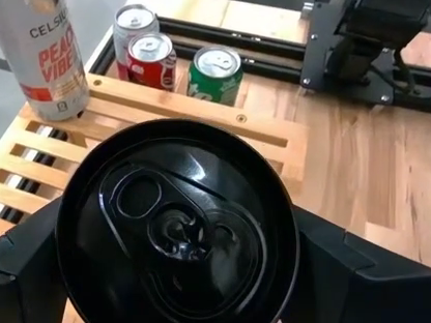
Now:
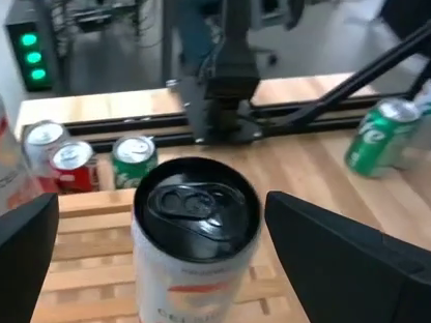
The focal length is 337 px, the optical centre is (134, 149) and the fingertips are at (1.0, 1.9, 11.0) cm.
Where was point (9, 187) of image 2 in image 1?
[42, 41]
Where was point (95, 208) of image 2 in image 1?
[139, 102]
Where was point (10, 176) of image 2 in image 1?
[44, 28]
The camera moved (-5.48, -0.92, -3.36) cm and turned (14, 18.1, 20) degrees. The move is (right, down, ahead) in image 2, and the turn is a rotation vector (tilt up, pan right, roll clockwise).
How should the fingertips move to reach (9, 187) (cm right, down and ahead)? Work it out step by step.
In image 1: (42, 41)
Lens distortion: small
Without the rotation = (42, 41) rotated by (-14, -18.1, -20) degrees = (-103, 178)
Shift in x = -103 - 9 = -112 px
Pixels from centre = -103 - 134 = -237 px
Depth = (focal length * move right - pixels from centre * move ahead) / shift = (337 * (-5.48) - (-237) * (-3.36)) / (-112) = (-1846.76 - 796.32) / (-112) = -2643.08 / (-112) = 23.6 cm
Right of the camera = (x - centre x) * depth / focal length = (9 - 134) * 23.6 / 337 = -8.8 cm
Down from the camera = (y - centre y) * depth / focal length = (187 - 149) * 23.6 / 337 = 2.7 cm
Offset = (right, down, depth) - fingertips = (-8.8, 2.7, 23.6) - (1.0, 1.9, 11.0) = (-9.8, 0.8, 12.6) cm
Would closing now pinch that exact spot? no
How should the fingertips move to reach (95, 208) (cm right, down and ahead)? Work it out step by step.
In image 1: (139, 102)
Lens distortion: small
Without the rotation = (139, 102) rotated by (-14, -18.1, -20) degrees = (28, 204)
Shift in x = 28 - 95 = -67 px
Pixels from centre = 28 - 134 = -106 px
Depth = (focal length * move right - pixels from centre * move ahead) / shift = (337 * (-5.48) - (-106) * (-3.36)) / (-67) = (-1846.76 - 356.16) / (-67) = -2202.92 / (-67) = 32.9 cm
Right of the camera = (x - centre x) * depth / focal length = (95 - 134) * 32.9 / 337 = -3.8 cm
Down from the camera = (y - centre y) * depth / focal length = (208 - 149) * 32.9 / 337 = 5.8 cm
Offset = (right, down, depth) - fingertips = (-3.8, 5.8, 32.9) - (1.0, 1.9, 11.0) = (-4.8, 3.9, 21.9) cm
Would closing now pinch that exact spot? no
